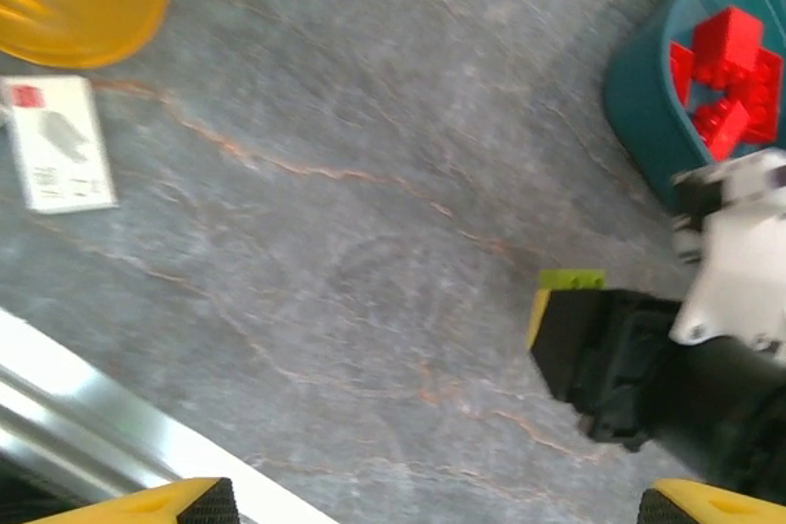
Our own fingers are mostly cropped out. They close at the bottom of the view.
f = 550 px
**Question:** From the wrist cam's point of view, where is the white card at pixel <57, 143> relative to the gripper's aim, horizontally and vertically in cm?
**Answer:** Left 16.1 cm, up 3.4 cm.

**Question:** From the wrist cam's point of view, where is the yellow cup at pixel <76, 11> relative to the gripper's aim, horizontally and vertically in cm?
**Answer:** Left 13.3 cm, up 8.2 cm.

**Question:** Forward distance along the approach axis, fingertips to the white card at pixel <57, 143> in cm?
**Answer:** About 16.3 cm.

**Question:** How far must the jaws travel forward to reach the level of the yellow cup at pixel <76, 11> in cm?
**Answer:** About 15.4 cm.

